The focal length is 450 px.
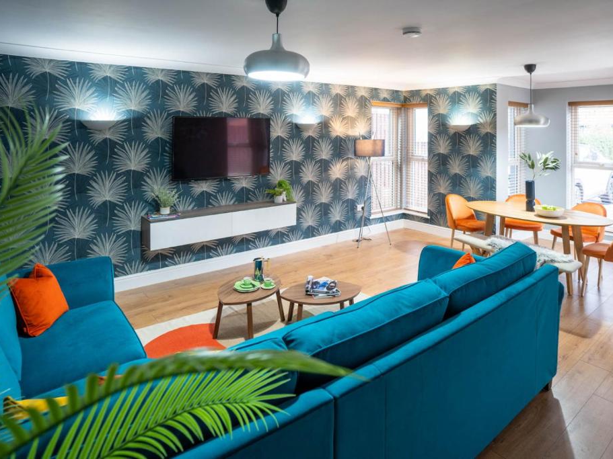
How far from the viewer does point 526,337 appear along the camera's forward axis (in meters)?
2.45

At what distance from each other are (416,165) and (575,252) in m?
3.33

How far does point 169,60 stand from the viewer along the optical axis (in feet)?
15.4

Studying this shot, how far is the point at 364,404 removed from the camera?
1.56 m

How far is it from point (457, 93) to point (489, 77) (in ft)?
2.11

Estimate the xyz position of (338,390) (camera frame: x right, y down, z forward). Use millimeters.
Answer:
(105, 530, 1493)

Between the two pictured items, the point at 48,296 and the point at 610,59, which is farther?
the point at 610,59

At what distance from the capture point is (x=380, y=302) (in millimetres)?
1879

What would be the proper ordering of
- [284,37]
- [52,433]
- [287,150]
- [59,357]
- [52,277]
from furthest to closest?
[287,150] → [284,37] → [52,277] → [59,357] → [52,433]

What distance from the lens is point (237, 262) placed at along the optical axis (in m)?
5.84

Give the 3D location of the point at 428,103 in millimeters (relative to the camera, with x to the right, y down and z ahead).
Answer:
(1938, -2000, 7153)

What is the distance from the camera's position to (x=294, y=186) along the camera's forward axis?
6.26 metres

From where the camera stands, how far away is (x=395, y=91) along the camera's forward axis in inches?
289

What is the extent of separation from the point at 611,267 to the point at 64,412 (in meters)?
6.38

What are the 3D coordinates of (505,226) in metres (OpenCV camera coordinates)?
(2.68, -0.04, 6.04)

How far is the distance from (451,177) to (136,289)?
15.9 feet

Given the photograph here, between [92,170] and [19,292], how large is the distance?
2226 millimetres

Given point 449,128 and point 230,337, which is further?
point 449,128

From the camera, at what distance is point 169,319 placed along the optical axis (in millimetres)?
4147

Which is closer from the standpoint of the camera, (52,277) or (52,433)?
(52,433)

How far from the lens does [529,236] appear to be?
6990 millimetres

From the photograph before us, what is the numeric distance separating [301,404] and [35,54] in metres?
4.24

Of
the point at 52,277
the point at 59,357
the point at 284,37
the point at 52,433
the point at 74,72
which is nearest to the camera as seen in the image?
the point at 52,433
